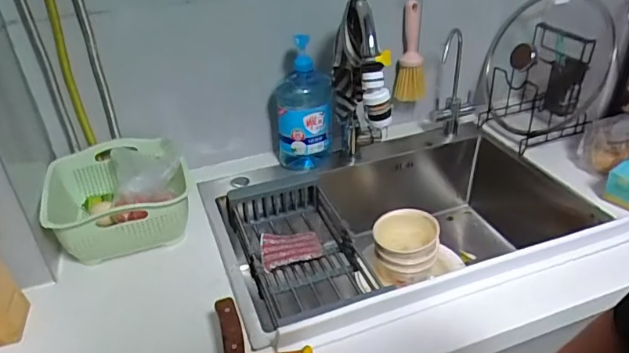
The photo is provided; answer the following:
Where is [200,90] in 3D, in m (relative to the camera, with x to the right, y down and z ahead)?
(-0.249, -0.188, 1.072)

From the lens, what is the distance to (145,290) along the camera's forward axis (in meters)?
0.815

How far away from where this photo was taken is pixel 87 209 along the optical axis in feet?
2.928

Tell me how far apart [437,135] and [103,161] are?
2.313ft

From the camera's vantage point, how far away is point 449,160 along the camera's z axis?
1134mm

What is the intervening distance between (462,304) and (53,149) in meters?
0.748

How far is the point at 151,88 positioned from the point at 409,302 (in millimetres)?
741

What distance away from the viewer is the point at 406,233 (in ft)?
3.139

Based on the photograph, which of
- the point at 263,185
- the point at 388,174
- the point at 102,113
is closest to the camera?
the point at 102,113

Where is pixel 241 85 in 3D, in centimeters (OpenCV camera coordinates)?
(-15.2, -18.9, 102.7)

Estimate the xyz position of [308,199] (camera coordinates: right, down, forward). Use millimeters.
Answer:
(-13, 49, 1019)

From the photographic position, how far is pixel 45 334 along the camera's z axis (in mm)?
717

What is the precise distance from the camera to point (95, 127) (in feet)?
2.976

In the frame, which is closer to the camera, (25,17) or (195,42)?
(25,17)

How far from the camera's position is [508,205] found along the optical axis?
120.9cm

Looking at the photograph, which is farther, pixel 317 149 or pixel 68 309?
pixel 317 149

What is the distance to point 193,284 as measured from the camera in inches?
33.04

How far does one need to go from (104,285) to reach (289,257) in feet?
1.032

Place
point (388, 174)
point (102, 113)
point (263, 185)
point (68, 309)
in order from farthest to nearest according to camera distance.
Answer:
1. point (388, 174)
2. point (263, 185)
3. point (102, 113)
4. point (68, 309)

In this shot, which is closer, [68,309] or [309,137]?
[68,309]

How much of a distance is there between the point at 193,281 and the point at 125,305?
11.2cm

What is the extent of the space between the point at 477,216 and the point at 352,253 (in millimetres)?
431

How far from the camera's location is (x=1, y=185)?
667 mm
